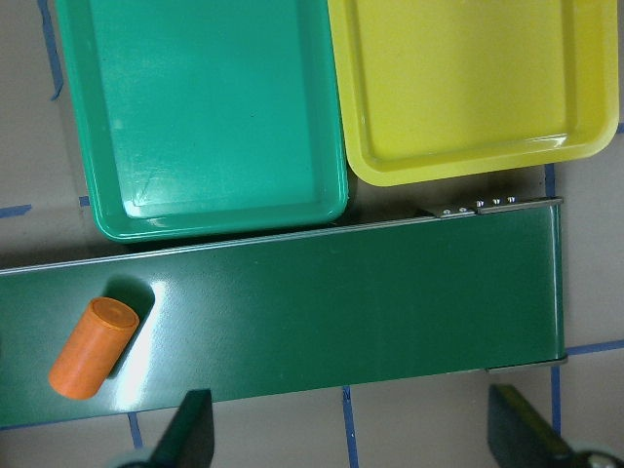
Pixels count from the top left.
Operator: Pixel x=270, y=418 is how far from the camera (centimetres)? Just the number.
Robot: 51.8
Operator: I want to know how far pixel x=232, y=171 is from pixel x=382, y=130. Answer in centimetres. Just the number.
Robot: 15.8
Operator: Could you tell me how far apart pixel x=196, y=221 and pixel x=235, y=226 really are (centimetres)? Just the number.
Robot: 4.2
